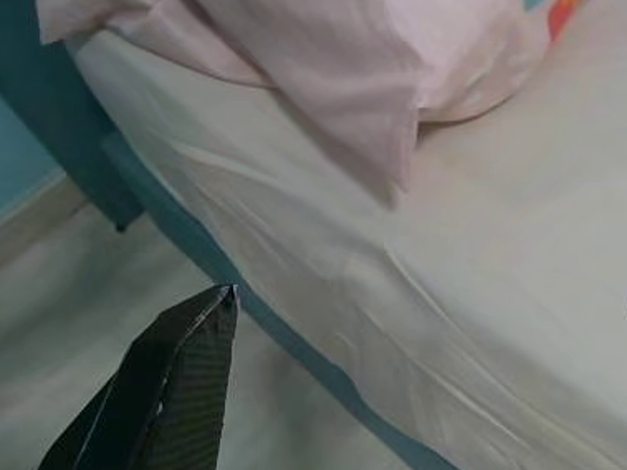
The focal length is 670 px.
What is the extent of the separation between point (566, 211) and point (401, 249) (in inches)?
3.67

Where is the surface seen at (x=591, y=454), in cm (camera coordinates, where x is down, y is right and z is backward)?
(10.8, 13.7, -30.3)

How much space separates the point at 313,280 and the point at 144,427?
36.3cm

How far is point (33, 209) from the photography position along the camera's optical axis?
88.8cm

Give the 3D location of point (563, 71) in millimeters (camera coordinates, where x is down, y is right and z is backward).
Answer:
(-101, 155, -378)

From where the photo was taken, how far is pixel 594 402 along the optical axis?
0.29m

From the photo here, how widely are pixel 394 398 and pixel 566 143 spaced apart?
203 millimetres

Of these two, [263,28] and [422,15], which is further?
[263,28]

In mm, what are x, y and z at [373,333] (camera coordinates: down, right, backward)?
(61, 39, -404)

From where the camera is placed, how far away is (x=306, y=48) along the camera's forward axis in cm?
35.2

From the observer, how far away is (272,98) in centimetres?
43.2

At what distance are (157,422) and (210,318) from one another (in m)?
0.03

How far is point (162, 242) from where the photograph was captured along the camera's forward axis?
2.984 feet

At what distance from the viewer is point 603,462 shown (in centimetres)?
30.0

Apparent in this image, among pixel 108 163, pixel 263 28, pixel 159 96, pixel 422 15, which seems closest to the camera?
pixel 422 15

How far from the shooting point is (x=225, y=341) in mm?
109

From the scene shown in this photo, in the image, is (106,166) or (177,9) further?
(106,166)

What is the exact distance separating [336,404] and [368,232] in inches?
17.10

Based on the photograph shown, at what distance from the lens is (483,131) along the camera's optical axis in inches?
14.46

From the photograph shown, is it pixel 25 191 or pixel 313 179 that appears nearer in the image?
pixel 313 179

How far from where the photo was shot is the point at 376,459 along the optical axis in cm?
70.6

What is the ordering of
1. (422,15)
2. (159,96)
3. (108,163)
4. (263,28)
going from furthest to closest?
(108,163), (159,96), (263,28), (422,15)

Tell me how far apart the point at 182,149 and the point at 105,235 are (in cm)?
46.2
